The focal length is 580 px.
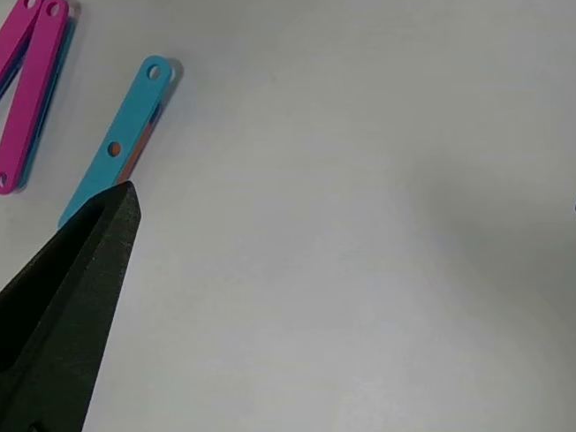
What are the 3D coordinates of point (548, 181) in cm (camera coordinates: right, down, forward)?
(12.3, -1.6, 26.5)

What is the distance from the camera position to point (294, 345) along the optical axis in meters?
0.29

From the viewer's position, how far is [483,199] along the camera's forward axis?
274mm

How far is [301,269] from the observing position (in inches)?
11.79

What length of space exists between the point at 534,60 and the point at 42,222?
11.65 inches

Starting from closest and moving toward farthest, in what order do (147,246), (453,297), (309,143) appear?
(453,297) < (309,143) < (147,246)

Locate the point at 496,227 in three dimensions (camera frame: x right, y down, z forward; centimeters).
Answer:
(10.0, 0.5, 27.0)

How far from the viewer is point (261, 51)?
1.072 feet

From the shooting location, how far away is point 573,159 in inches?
10.36

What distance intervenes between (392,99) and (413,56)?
25 mm

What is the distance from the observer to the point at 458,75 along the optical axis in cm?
28.8

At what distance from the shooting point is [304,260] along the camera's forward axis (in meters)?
0.30

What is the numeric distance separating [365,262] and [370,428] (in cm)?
8.0

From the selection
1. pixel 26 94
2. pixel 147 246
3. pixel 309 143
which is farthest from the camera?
pixel 26 94

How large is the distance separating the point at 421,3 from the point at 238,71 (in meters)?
0.11

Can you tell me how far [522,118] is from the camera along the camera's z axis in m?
0.27

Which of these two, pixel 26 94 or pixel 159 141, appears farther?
pixel 26 94

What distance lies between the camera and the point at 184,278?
1.054ft

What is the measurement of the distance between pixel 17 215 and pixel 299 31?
20.9 centimetres

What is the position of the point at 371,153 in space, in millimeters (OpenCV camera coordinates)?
(44, -32, 297)

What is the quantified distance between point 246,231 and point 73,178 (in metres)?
0.12

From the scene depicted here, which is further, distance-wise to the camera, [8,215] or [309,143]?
[8,215]

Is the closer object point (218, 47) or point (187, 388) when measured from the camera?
point (187, 388)
